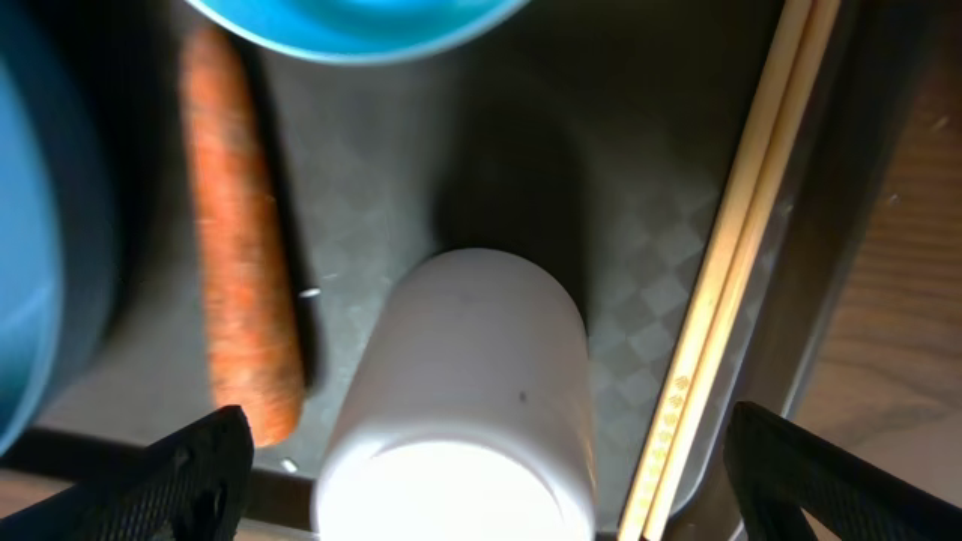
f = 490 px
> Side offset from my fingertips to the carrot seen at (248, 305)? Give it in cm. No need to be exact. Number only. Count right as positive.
-7
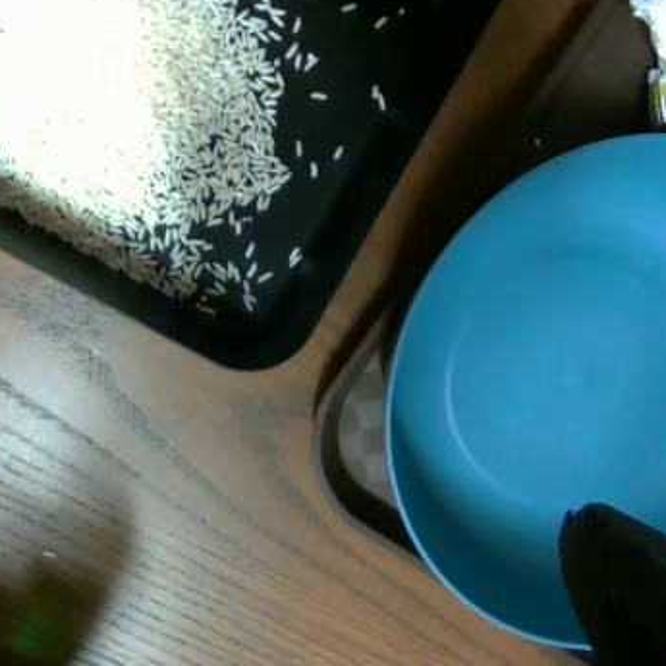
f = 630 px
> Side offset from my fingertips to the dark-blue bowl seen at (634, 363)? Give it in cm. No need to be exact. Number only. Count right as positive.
+17
